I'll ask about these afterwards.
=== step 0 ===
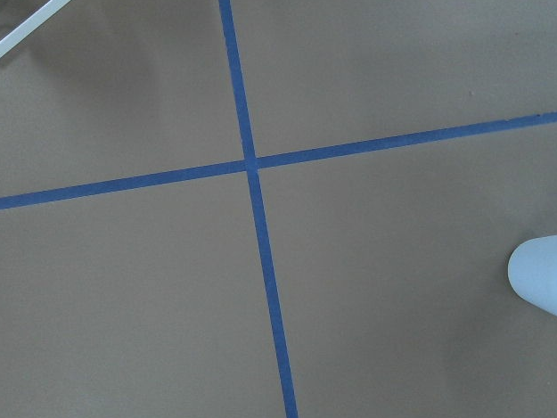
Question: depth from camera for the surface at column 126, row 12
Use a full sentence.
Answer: The surface at column 126, row 12 sits 0.359 meters from the camera.

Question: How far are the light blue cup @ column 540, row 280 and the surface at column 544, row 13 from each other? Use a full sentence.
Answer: Going straight from the light blue cup @ column 540, row 280 to the surface at column 544, row 13 covers 0.247 meters.

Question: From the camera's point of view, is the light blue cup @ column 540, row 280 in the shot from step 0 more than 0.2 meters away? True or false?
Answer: True

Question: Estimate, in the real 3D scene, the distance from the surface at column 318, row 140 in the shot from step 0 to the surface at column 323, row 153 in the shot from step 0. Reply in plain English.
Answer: Straight-line distance, the surface at column 318, row 140 in the shot from step 0 to the surface at column 323, row 153 in the shot from step 0: 0.013 meters.

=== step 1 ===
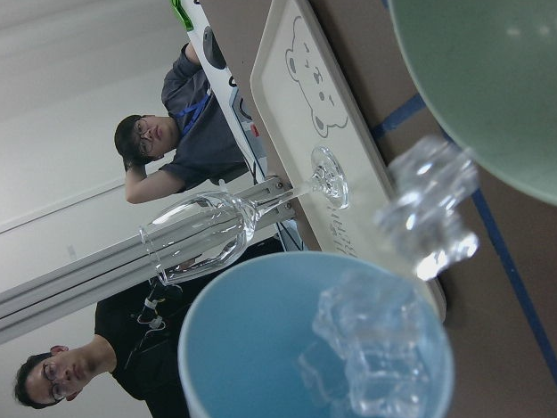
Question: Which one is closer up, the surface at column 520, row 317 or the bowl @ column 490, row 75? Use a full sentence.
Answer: The nearer to the camera, of the surface at column 520, row 317 and the bowl @ column 490, row 75, is the bowl @ column 490, row 75.

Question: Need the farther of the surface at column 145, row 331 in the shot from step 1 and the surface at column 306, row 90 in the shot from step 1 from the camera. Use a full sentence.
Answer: Comparing the surface at column 306, row 90 in the shot from step 1 and the surface at column 145, row 331 in the shot from step 1, the more distant object is the surface at column 145, row 331 in the shot from step 1.

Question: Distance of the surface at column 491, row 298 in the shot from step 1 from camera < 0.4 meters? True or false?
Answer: True

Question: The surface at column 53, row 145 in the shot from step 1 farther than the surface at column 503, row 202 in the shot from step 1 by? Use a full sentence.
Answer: Along the optical axis, the surface at column 53, row 145 in the shot from step 1 is offset behind the surface at column 503, row 202 in the shot from step 1 by 2.156 meters.

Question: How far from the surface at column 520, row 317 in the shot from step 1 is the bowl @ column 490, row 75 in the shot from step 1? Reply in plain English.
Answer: Straight-line distance, the bowl @ column 490, row 75 in the shot from step 1 to the surface at column 520, row 317 in the shot from step 1: 0.166 meters.

